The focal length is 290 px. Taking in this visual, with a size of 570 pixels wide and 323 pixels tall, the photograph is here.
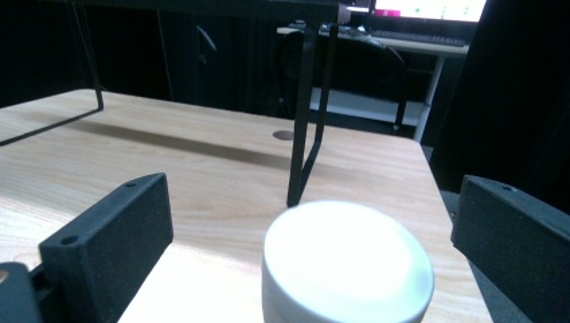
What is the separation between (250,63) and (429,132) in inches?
54.92

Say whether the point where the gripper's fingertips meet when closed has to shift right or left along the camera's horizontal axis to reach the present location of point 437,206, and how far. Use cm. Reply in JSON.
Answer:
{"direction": "right", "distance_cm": 20.0}

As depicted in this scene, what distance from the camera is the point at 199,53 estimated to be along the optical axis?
5.771 feet

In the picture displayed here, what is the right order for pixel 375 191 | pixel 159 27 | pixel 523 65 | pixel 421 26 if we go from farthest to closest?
1. pixel 421 26
2. pixel 159 27
3. pixel 523 65
4. pixel 375 191

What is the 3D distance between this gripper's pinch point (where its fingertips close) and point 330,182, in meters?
0.321

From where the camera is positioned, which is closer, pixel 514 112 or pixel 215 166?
pixel 215 166

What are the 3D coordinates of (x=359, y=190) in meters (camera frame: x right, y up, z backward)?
(0.107, -0.041, -0.417)

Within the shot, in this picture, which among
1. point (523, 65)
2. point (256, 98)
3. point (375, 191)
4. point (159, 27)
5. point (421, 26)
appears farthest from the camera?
point (256, 98)

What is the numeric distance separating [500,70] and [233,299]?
123.3 centimetres

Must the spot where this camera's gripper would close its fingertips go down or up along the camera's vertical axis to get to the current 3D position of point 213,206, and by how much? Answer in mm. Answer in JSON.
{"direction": "down", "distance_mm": 47}

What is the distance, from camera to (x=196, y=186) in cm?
37.9

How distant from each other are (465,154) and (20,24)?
190.4 centimetres

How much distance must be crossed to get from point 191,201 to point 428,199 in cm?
32.0

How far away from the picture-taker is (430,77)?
1789mm

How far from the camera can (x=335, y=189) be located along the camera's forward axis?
0.412m

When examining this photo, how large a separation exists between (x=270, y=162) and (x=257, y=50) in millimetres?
1974

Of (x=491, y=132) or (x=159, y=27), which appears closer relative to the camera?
(x=491, y=132)

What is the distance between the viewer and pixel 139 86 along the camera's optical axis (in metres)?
1.526

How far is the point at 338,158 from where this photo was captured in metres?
0.503

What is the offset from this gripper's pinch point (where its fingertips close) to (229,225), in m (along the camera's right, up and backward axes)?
(-0.069, -0.063, -0.205)

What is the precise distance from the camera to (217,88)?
6.853 ft

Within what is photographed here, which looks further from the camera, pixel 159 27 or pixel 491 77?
pixel 159 27

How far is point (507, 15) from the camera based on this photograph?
1.004 m

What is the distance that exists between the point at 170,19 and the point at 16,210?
1.520m

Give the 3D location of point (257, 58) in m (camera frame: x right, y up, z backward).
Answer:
(-0.209, 0.794, -2.258)

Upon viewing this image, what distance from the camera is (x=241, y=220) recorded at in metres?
0.327

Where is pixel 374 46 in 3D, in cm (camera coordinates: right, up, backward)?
(24.7, 31.6, -80.1)
